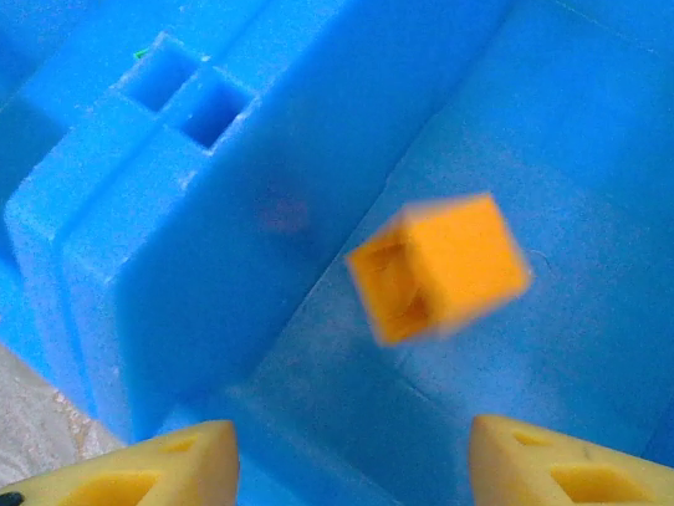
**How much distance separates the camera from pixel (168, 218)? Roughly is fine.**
3 in

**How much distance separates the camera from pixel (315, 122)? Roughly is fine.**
4 in

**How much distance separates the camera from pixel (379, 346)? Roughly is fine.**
7 in

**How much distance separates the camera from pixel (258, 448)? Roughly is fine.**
5 in

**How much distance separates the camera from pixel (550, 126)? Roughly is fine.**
8 in

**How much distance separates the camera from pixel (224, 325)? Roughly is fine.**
5 in

